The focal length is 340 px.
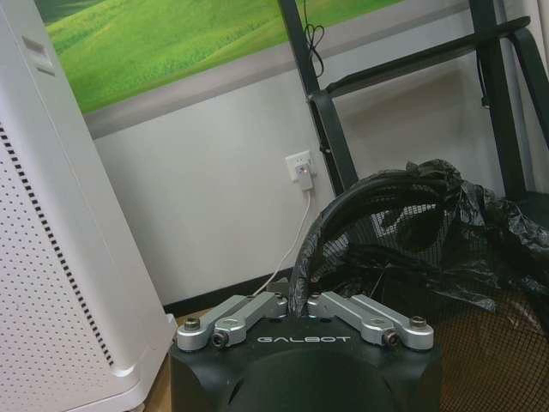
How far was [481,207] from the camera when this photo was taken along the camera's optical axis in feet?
0.82

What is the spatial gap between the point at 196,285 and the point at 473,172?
104.6 cm

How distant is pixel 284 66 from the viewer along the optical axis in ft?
3.51

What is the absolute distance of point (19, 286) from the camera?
0.67 m

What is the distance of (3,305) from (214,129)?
72.5cm

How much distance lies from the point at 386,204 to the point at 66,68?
1.19m

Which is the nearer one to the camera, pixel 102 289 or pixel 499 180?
pixel 102 289

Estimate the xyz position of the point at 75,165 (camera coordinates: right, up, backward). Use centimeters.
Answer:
(-45.7, 11.0, -76.6)

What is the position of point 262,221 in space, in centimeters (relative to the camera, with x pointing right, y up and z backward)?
(-4.6, -3.1, -117.9)

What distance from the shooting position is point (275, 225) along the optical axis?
3.876 feet

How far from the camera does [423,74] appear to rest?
1.07 metres

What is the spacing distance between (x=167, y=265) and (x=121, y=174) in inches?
14.00

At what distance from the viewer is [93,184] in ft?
2.70

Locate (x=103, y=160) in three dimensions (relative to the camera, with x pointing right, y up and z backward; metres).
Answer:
(-0.580, 0.175, -1.128)

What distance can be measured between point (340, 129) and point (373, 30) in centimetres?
43.9

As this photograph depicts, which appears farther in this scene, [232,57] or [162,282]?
[162,282]

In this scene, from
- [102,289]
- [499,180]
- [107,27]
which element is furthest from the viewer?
[499,180]

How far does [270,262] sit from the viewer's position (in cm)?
121.1

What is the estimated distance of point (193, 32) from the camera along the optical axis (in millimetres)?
1045

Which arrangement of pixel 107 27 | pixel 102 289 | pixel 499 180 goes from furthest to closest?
pixel 499 180
pixel 107 27
pixel 102 289

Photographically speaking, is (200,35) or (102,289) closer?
(102,289)

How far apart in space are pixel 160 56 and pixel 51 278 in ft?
2.44

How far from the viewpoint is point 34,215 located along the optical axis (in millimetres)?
639
